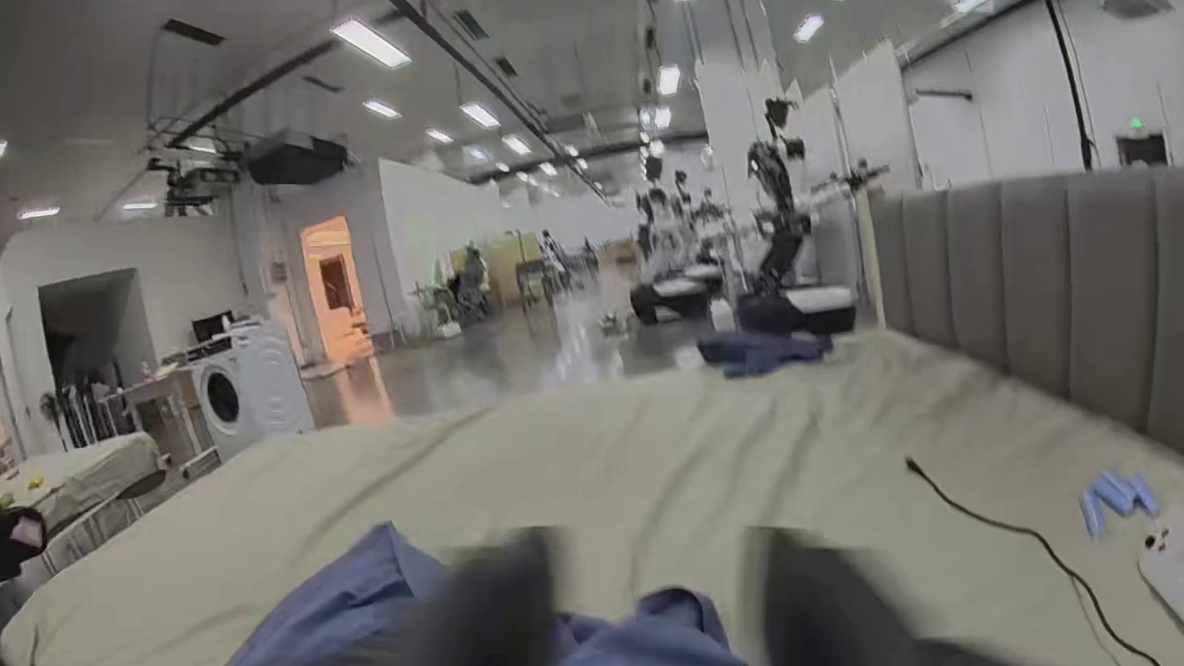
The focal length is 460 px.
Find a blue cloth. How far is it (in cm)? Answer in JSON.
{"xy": [739, 351], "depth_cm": 113.0}
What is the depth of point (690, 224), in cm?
433.6
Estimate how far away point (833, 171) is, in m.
3.395
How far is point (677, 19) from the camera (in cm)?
619.4
